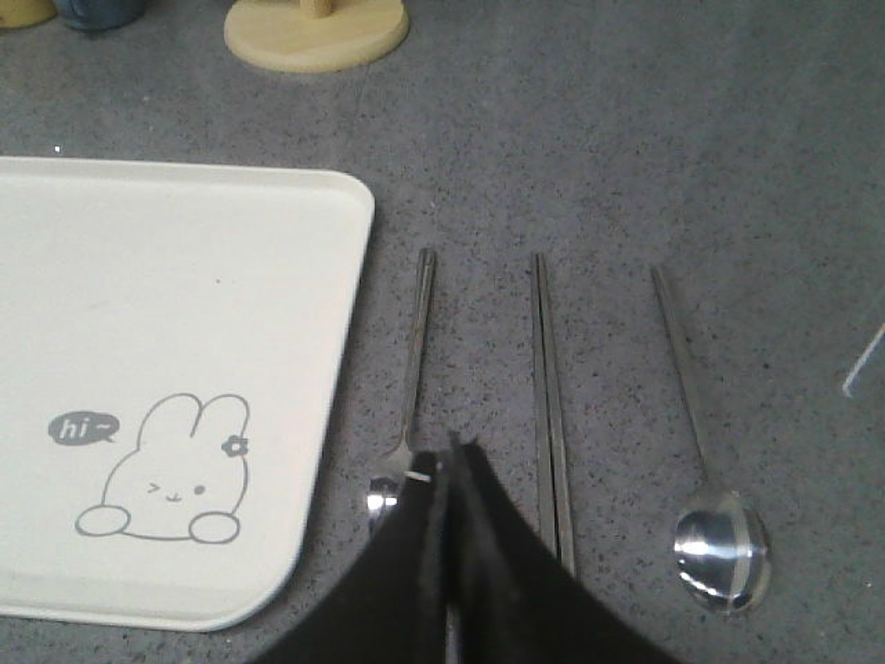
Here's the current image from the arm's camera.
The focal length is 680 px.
Q1. Which way, left or right in the camera's view, would the silver fork seen at (392, 469) move if kicked on the side turned away from the spoon seen at (721, 542)?
A1. right

Q2. Which direction of camera yaw, left or right, would bring the spoon seen at (721, 542) closer to the middle of the image?
A2. right

